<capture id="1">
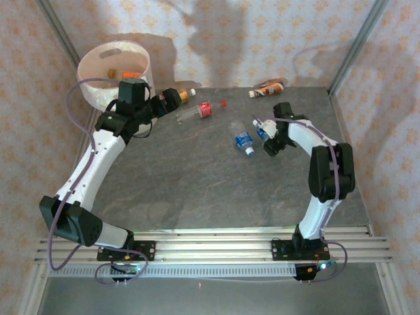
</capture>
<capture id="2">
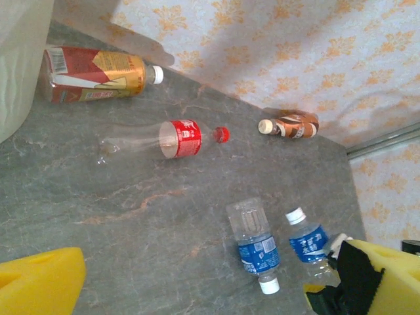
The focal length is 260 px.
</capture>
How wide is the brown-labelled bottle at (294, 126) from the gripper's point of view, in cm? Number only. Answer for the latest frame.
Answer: 5.8
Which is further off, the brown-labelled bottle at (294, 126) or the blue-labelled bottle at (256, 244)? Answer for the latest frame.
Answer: brown-labelled bottle
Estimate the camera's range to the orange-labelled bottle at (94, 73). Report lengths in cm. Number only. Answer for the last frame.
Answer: 35.8
